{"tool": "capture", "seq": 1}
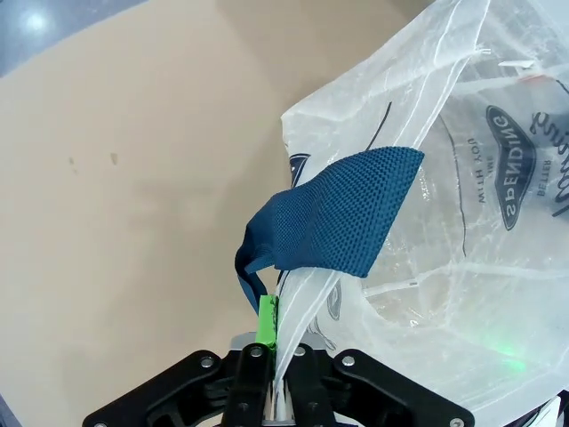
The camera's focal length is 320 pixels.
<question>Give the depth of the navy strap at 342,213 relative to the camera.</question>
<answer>9.7 cm</answer>
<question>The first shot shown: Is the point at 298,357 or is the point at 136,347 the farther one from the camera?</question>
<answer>The point at 136,347</answer>
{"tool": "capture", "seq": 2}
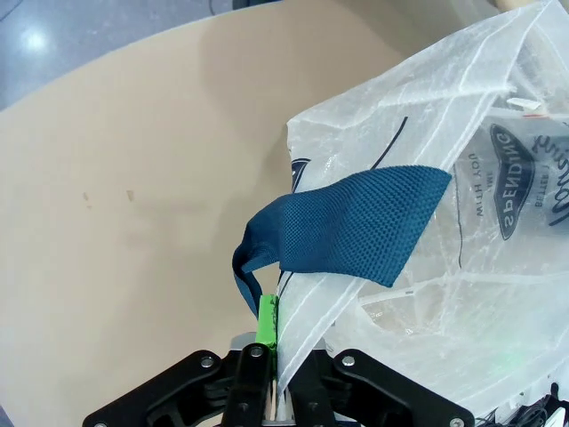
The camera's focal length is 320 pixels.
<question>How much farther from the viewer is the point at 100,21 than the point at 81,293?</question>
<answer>81.1 cm</answer>
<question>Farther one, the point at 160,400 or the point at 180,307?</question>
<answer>The point at 180,307</answer>
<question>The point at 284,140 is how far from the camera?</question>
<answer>36.8 cm</answer>
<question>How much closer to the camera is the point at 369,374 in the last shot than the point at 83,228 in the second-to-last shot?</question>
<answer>24.1 cm</answer>
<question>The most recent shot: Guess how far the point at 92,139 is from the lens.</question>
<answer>33.2 cm</answer>
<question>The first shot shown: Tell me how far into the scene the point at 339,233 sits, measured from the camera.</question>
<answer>9.6 cm</answer>
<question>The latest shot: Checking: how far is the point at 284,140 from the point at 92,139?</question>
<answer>23.2 cm</answer>
